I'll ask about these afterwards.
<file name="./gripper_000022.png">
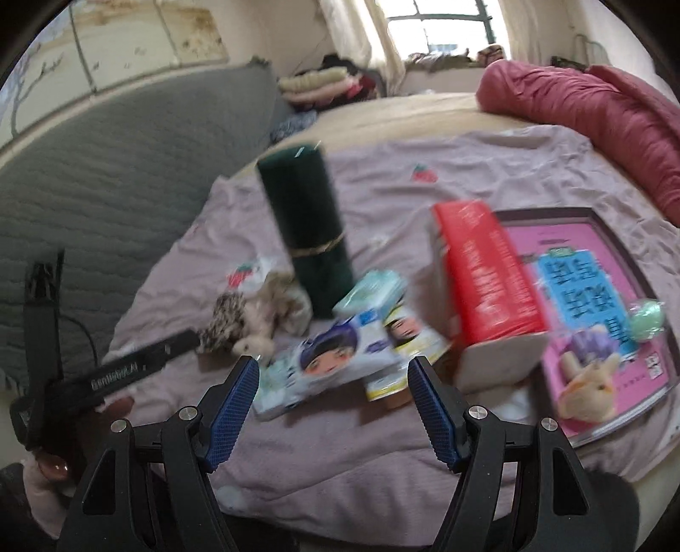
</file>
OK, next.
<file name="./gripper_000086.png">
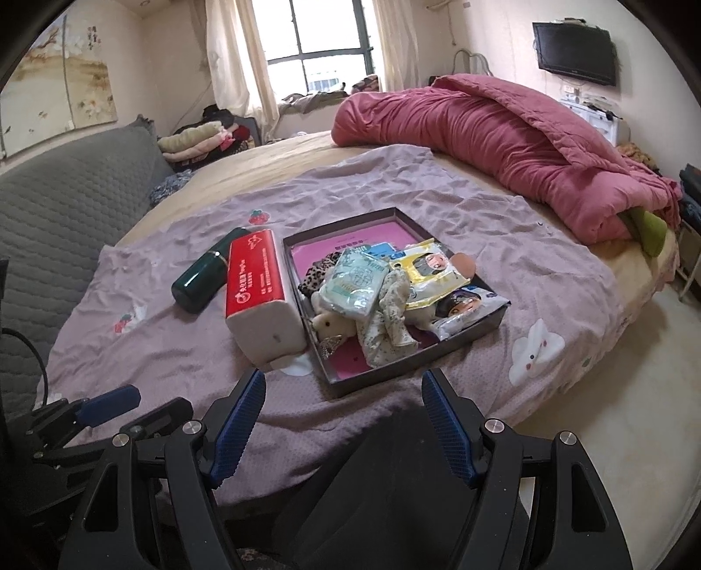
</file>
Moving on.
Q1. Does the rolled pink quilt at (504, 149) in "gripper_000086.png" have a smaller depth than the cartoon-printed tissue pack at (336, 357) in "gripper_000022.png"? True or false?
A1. false

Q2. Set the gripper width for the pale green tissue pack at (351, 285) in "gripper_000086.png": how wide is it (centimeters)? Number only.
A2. 5.4

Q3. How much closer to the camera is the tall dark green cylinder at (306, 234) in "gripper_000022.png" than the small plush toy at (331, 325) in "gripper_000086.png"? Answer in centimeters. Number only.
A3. 4.1

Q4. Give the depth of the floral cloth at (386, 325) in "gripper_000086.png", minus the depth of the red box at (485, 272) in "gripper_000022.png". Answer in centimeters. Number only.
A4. 7.1

